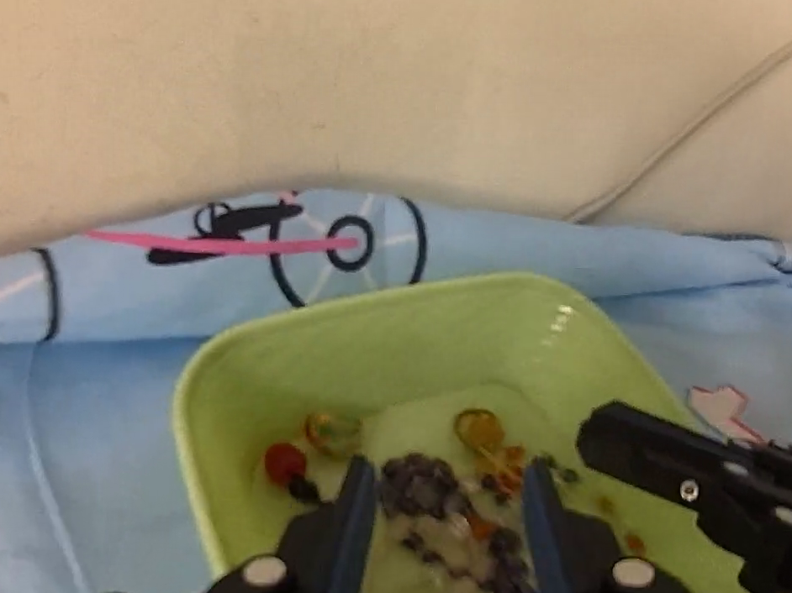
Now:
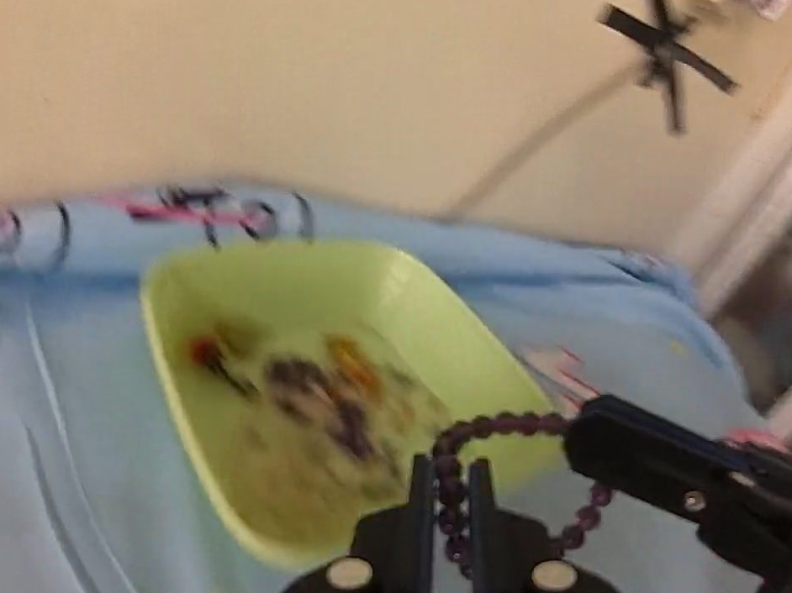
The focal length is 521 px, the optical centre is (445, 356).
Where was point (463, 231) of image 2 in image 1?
[615, 234]
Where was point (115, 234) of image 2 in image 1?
[128, 286]
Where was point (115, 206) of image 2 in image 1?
[127, 245]
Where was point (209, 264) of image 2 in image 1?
[278, 338]
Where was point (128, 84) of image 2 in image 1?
[124, 54]
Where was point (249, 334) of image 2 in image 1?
[346, 428]
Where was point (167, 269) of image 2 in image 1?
[209, 361]
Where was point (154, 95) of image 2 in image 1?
[168, 65]
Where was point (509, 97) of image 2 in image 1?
[684, 61]
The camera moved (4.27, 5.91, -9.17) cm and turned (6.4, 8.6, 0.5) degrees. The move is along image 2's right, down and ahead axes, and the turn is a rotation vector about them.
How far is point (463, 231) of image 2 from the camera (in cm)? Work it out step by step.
In image 1: (615, 234)
Lens distortion: too large to triangulate
Depth by eye ≈ 39.6 cm
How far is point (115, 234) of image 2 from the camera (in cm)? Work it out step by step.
In image 1: (128, 286)
Lens distortion: too large to triangulate
Depth by eye ≈ 23.4 cm
